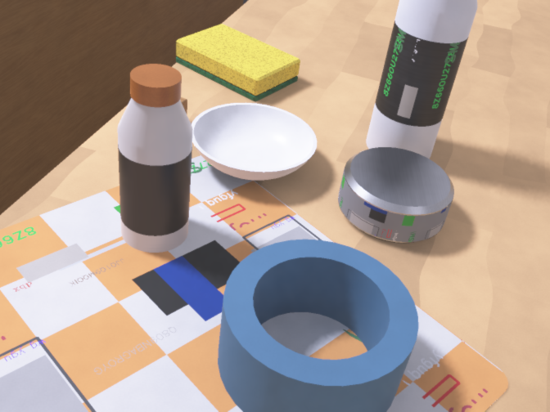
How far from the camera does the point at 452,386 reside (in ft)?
1.262

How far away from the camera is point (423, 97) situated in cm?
52.8

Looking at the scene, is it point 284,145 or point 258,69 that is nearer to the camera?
point 284,145

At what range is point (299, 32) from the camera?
769 millimetres

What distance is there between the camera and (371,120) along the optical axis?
0.575 metres

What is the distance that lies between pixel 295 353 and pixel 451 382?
11.5cm

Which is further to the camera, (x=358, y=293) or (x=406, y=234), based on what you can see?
(x=406, y=234)

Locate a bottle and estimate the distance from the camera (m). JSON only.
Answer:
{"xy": [155, 161], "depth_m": 0.399}

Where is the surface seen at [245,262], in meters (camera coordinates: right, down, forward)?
(-0.017, 0.033, 0.378)

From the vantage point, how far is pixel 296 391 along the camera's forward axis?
0.322 meters

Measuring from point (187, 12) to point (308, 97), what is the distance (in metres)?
1.012

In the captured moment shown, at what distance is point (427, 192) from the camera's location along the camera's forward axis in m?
0.479

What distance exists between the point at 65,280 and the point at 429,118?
0.313 metres

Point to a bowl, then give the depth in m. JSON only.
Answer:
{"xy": [253, 141], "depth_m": 0.562}

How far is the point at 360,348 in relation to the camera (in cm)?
39.9

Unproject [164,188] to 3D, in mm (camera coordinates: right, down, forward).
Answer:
(-70, -11, 413)

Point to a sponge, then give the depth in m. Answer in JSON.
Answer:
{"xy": [237, 61], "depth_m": 0.633}

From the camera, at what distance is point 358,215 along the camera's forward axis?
18.93 inches

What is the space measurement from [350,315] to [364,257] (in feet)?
0.128

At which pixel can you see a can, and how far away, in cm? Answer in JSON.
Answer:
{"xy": [395, 194], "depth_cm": 47.2}

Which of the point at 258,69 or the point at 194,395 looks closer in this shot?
the point at 194,395
